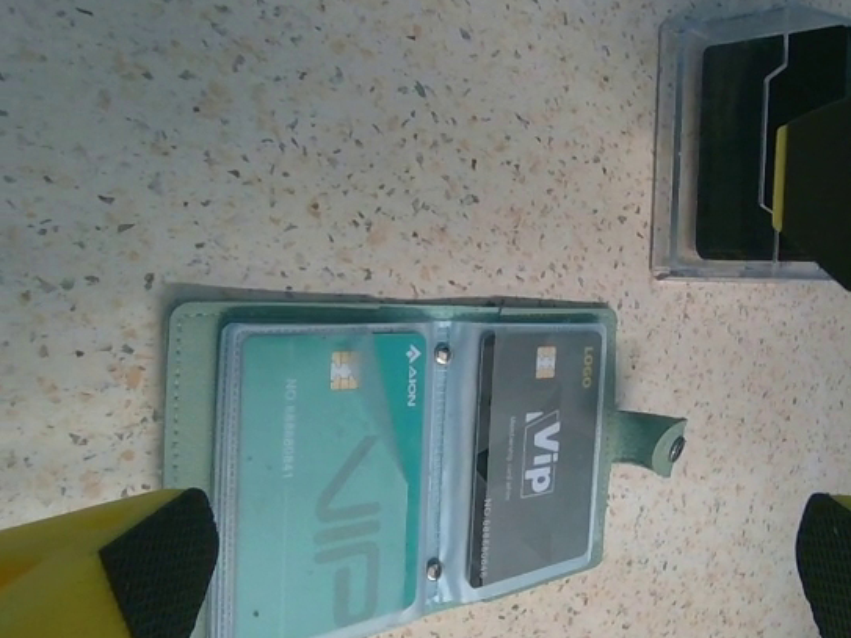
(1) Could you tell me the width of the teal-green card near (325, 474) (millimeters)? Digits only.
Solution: 57
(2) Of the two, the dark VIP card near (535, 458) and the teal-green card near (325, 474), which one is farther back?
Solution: dark VIP card
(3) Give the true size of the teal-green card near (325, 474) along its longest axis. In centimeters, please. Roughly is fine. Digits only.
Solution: 9
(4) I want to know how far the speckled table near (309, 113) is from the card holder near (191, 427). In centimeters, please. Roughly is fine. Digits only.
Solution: 9
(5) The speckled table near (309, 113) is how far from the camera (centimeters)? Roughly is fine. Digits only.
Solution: 17
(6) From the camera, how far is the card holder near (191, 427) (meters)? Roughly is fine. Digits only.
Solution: 0.16
